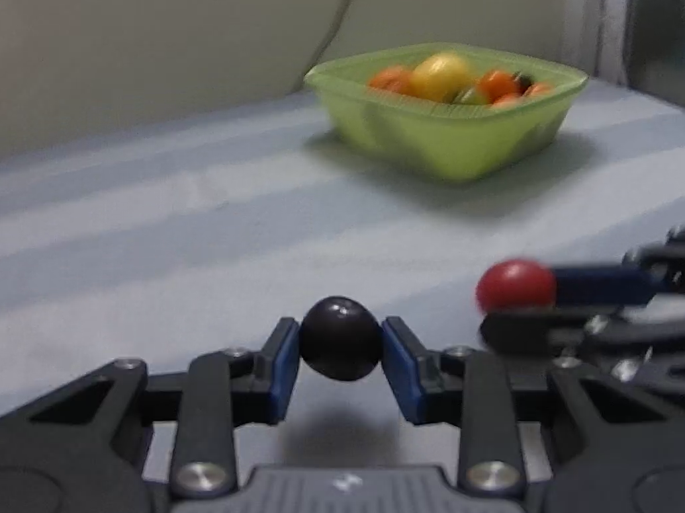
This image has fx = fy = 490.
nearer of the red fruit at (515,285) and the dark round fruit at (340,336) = dark round fruit
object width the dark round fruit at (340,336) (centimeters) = 2.6
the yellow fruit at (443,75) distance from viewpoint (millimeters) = 324
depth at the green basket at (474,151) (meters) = 0.286
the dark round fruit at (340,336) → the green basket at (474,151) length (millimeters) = 183
